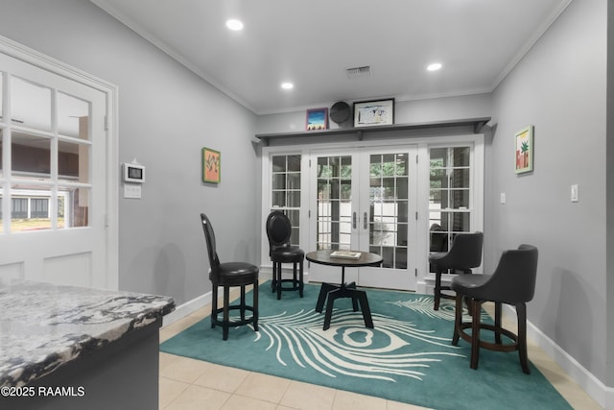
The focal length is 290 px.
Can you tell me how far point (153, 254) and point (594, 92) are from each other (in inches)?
142

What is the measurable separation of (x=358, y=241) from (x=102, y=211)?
316cm

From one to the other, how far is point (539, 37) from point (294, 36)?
2.17 meters

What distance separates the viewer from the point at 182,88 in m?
3.06

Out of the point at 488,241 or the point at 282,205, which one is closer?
the point at 488,241

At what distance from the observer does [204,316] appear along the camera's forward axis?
10.2 ft

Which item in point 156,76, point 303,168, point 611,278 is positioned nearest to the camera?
point 611,278

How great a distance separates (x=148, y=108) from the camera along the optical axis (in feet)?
8.67

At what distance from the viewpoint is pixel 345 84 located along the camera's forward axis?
3.66 metres

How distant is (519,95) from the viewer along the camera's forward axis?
2908mm

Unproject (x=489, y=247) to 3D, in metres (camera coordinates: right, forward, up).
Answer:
(2.38, 3.74, -0.55)

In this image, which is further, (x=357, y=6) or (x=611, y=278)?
(x=357, y=6)

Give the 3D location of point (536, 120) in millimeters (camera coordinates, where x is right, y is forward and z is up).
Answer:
(2038, 2555, 749)

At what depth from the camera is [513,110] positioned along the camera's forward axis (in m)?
3.04

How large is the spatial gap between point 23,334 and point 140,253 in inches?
86.7

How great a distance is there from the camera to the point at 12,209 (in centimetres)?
176

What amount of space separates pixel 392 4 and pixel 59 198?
2835 mm

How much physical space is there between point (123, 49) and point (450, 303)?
4.28m

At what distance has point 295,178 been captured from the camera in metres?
4.62

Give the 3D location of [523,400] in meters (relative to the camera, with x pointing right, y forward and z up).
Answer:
(1.35, 1.80, -1.22)

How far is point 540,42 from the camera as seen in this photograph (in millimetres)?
2512

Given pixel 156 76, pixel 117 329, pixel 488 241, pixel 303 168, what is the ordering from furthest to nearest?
pixel 303 168 > pixel 488 241 > pixel 156 76 > pixel 117 329

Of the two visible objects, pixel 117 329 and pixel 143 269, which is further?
pixel 143 269
